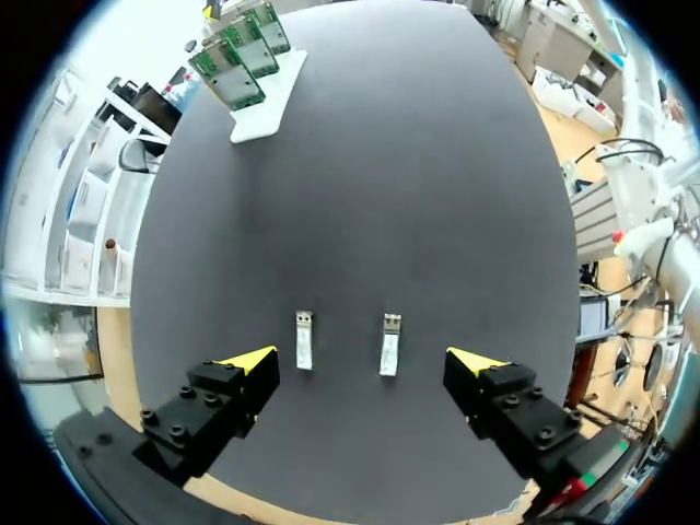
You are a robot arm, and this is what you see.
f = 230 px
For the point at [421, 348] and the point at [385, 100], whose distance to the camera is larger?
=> The point at [385, 100].
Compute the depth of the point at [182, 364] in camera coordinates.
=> 22.1 cm.
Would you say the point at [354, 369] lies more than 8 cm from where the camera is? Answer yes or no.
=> Yes.
